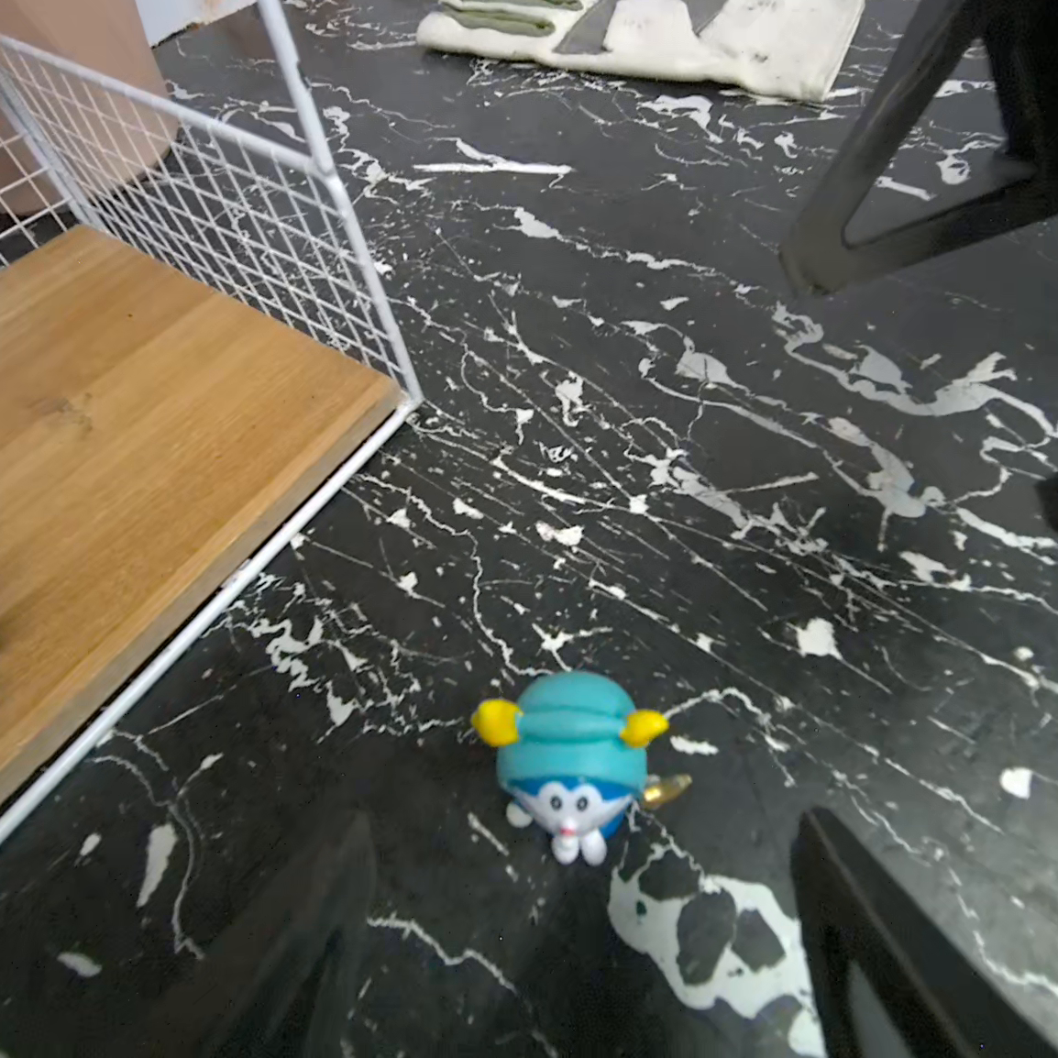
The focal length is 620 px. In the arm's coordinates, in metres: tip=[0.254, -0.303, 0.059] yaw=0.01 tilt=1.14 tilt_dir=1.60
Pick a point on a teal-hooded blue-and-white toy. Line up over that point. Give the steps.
Teal-hooded blue-and-white toy: at (571, 739)
Spot straight below the gripper: (596, 891)
Gap right in the picture ≈ -0.003 m
Gap up in the picture ≈ 0.020 m
Picture right, in the arm's axes = (cos(yaw), sin(yaw)) = (cos(0.01), sin(0.01)) = (1.000, 0.010)
Picture up, in the arm's axes = (-sin(yaw), cos(yaw)) = (-0.010, 1.000)
Move = gap right × picture right + gap up × picture up = -0.003 × (1.000, 0.010) + 0.020 × (-0.010, 1.000) = (-0.003, 0.020) m
Goal = tip + move = (0.254, -0.303) + (-0.003, 0.020) = (0.251, -0.283) m
Distance to move = √((-0.003)² + 0.020²) = 0.02022 m
Already lined up (within 0.02 m)? 0.02022 ≥ 0.02, so no
